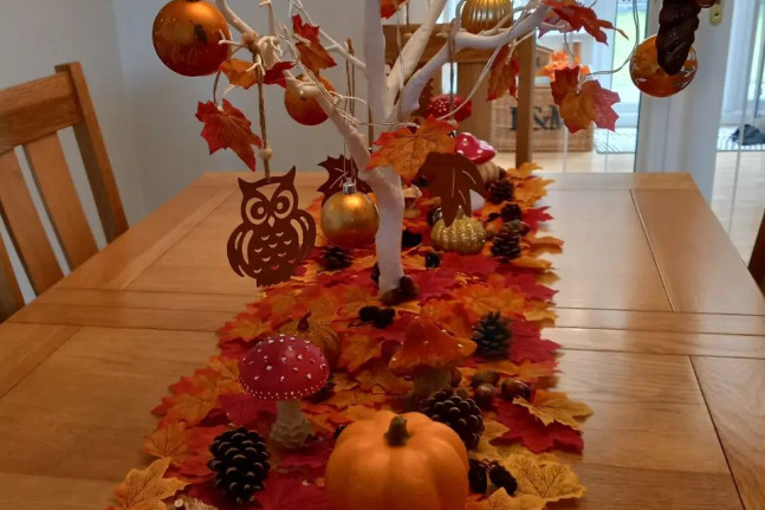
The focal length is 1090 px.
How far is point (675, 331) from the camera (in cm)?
107.8
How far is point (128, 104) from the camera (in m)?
2.491
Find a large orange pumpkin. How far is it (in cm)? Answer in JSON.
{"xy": [397, 479], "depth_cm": 77.3}
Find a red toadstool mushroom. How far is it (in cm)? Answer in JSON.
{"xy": [285, 383], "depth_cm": 86.9}
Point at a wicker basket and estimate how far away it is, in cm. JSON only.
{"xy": [539, 126], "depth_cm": 317.0}
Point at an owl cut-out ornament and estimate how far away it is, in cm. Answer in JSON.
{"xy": [271, 231], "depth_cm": 101.6}
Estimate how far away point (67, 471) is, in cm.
91.1
